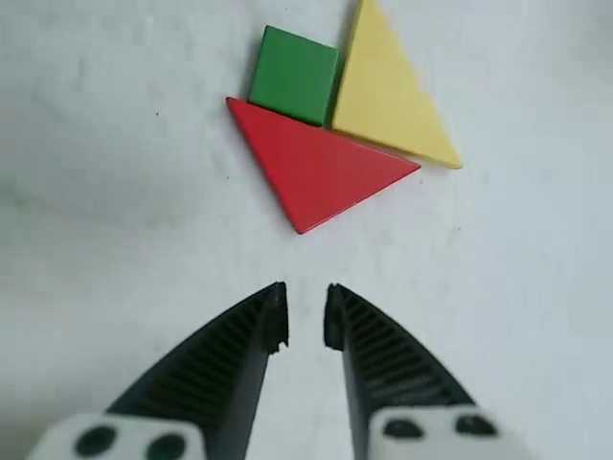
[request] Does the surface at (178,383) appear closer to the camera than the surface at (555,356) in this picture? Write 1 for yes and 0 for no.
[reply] 1
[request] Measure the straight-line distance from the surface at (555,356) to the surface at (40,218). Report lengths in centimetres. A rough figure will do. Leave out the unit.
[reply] 26
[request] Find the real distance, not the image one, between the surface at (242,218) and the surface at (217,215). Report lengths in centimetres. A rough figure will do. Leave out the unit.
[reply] 1
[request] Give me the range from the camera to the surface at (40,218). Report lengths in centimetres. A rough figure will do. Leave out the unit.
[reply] 18
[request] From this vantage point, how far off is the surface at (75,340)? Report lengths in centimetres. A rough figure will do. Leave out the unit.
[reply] 19
